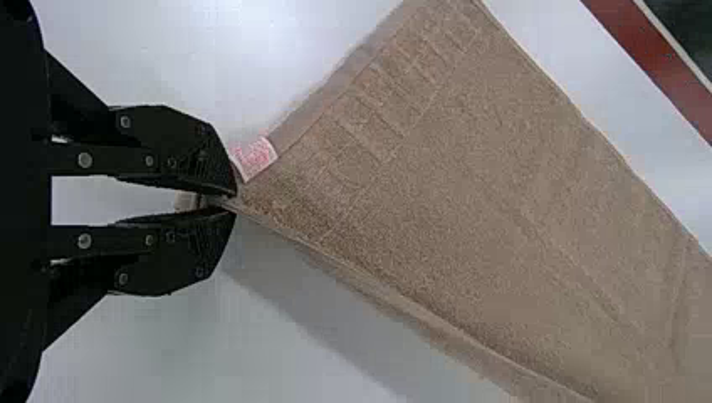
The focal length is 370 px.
[request] what's the gap in depth from the spot at pixel (x=445, y=264) to the spot at pixel (x=623, y=383)
A rough figure will do. Reply in plain English.
[reply] It's 2in farther away.
[request] Which is closer: the spot at pixel (x=566, y=318), the spot at pixel (x=27, y=165)? Reply in plain English.
[reply] Closer: the spot at pixel (x=27, y=165)
[request] what depth is the spot at pixel (x=205, y=294) at
A rough figure will do. Reply in plain English.
[reply] 9in, roughly.
